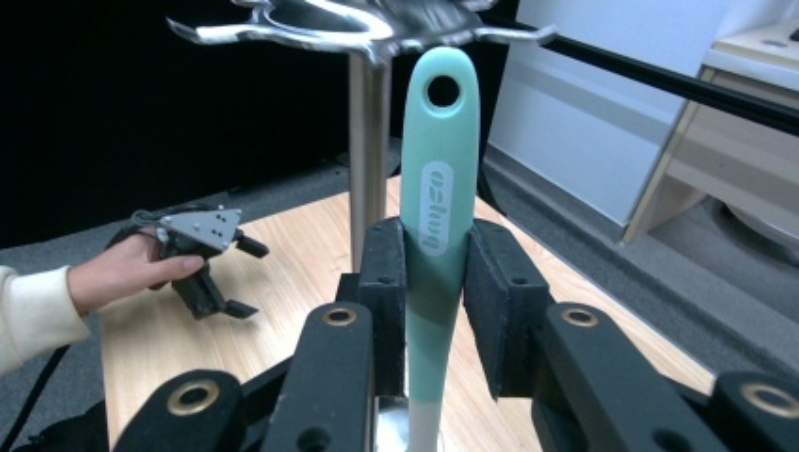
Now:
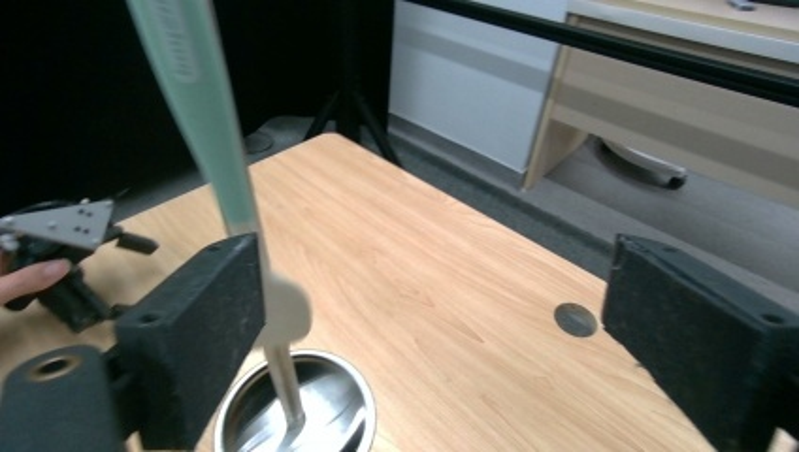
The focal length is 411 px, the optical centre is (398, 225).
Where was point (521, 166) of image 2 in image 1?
[622, 219]
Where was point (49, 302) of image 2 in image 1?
[182, 290]
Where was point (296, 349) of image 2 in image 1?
hidden
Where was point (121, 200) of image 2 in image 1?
[235, 195]
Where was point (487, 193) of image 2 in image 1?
[580, 241]
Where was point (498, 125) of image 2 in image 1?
[603, 172]
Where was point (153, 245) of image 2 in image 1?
[264, 250]
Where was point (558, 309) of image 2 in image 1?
hidden
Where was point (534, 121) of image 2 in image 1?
[645, 174]
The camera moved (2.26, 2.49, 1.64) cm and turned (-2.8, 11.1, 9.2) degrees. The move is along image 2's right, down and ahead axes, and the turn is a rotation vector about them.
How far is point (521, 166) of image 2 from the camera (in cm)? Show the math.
Same point in image 1: (622, 219)
Lens distortion: small
With the camera's turn undone = (622, 219) rotated by (2.8, -11.1, -9.2) degrees = (523, 173)
Shift in y = 173 - 166 = 7 px, too small to triangulate
Depth by eye ≈ 165.1 cm
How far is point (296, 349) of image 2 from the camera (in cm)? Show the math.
Same point in image 1: hidden, so can't triangulate
Depth by eye ≈ 44.1 cm
